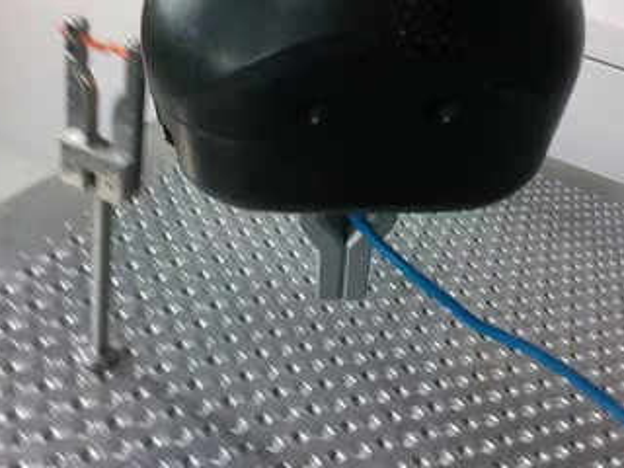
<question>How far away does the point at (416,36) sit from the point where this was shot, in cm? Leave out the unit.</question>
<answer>7.5</answer>
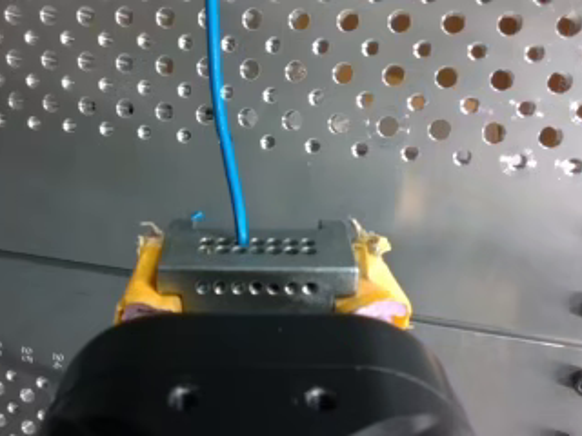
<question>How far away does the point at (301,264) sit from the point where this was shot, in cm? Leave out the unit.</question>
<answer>11.5</answer>
